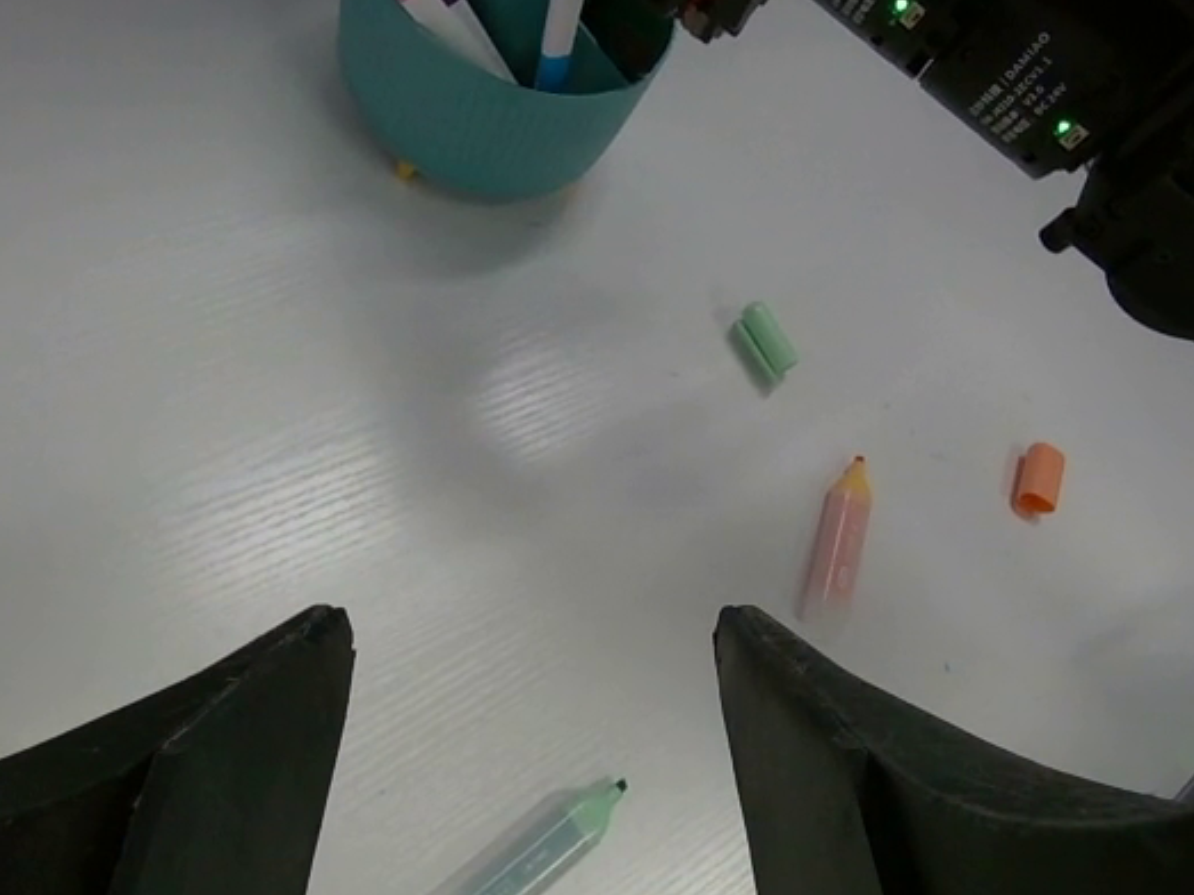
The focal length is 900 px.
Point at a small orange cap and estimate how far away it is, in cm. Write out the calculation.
Position in the image: (1044, 464)
Endpoints: (1032, 514), (1046, 442)
Size in pixels = √((1046 - 1032)² + (514 - 442)²) = 73 px
True size ≈ 4.6 cm
Depth = focal length × true size / size in pixels = 900 × 4.6 / 73 = 56.7 cm
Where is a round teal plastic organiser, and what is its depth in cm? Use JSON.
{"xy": [485, 135], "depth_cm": 39.2}
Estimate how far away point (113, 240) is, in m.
0.38
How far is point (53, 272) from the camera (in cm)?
36.8
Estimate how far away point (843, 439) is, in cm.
49.8
